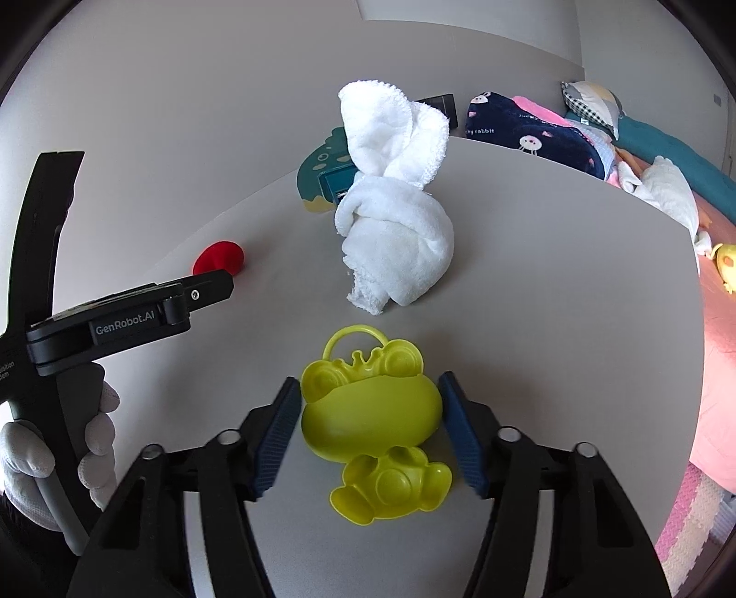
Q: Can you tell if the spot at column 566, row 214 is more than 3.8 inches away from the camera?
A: yes
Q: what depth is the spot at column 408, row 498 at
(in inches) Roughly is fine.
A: 4 inches
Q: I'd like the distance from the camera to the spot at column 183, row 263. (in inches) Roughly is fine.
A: 10 inches
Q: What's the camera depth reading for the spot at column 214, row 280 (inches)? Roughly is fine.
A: 5 inches
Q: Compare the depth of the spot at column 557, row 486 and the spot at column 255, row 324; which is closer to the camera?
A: the spot at column 557, row 486
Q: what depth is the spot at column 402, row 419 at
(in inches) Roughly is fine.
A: 4 inches
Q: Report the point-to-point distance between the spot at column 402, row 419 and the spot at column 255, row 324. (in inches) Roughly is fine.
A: 5 inches
